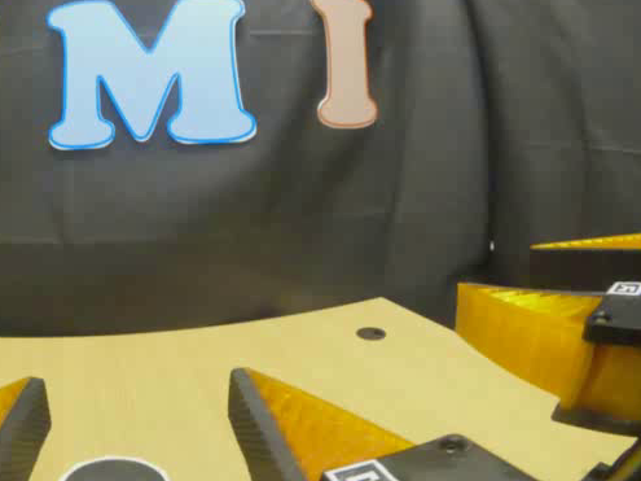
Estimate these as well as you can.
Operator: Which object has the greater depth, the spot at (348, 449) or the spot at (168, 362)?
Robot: The spot at (168, 362).
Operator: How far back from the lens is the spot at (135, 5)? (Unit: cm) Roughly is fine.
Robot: 42 cm.
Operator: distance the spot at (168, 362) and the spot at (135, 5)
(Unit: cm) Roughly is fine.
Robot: 50 cm.
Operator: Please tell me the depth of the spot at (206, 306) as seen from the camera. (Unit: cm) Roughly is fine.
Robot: 53 cm.
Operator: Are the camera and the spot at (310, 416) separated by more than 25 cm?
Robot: No.
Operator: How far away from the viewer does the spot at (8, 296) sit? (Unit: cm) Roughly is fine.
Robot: 41 cm.
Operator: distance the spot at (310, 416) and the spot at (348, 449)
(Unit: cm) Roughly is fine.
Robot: 2 cm.
